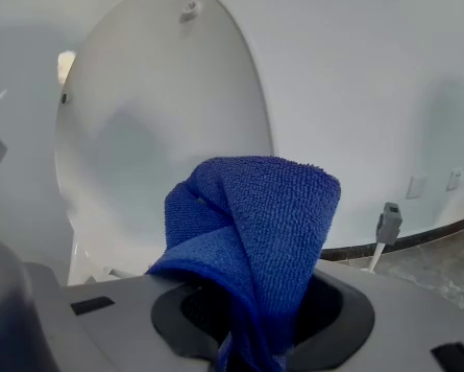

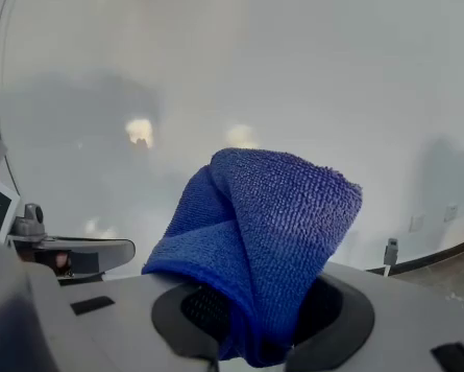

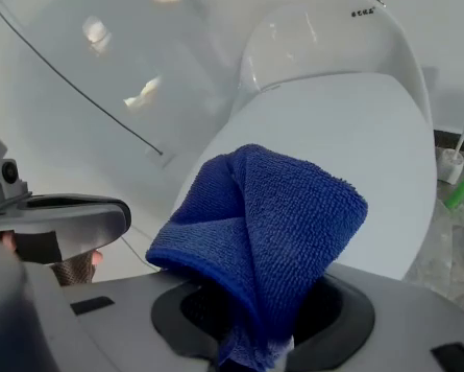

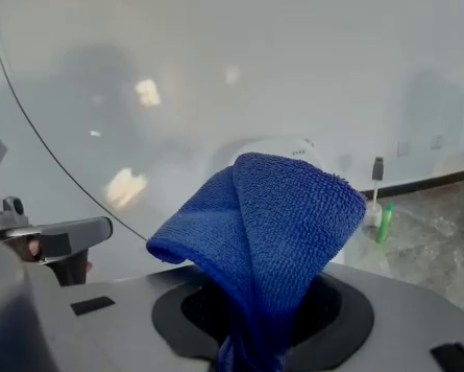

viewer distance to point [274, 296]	6.0cm
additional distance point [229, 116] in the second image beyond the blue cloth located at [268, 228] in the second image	60.4cm
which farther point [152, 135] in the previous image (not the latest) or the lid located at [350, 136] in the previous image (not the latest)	point [152, 135] in the previous image (not the latest)
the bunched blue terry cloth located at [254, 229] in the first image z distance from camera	7.8cm
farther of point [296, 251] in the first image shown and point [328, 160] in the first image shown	point [328, 160] in the first image shown
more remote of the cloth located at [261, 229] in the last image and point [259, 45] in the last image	point [259, 45] in the last image
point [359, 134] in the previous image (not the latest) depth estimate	15.6cm
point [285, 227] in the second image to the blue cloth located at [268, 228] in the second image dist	0.8cm
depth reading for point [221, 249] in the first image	8.1cm
